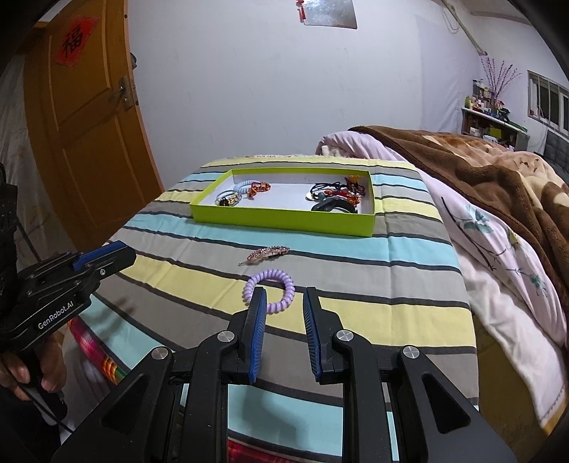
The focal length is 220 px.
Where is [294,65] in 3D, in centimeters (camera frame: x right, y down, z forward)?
(7.3, -110.0, 106.5)

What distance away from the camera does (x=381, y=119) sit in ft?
4.514

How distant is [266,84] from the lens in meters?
1.121

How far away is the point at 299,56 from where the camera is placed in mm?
1028

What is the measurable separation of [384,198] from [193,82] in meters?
1.334

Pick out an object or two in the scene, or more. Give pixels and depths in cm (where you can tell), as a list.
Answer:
- pink floral quilt (498,256)
- black band (333,206)
- lime-green tray (285,219): 29.0 cm
- orange door (89,142)
- purple coil hair tie (272,275)
- brown blanket (516,189)

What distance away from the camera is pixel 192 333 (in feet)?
0.612

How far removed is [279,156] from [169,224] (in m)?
0.344

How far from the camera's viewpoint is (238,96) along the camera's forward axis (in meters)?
1.137

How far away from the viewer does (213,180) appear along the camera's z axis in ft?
1.619

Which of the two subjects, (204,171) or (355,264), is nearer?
(355,264)

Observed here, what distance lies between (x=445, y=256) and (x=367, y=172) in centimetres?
20.7

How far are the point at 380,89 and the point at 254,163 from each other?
1388 millimetres

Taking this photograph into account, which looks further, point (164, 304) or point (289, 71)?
point (289, 71)

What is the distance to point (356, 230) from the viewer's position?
0.883 ft

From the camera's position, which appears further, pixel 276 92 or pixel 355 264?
pixel 276 92

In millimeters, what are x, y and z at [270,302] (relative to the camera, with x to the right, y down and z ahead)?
(-12, 63, 210)

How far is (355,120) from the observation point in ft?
4.454
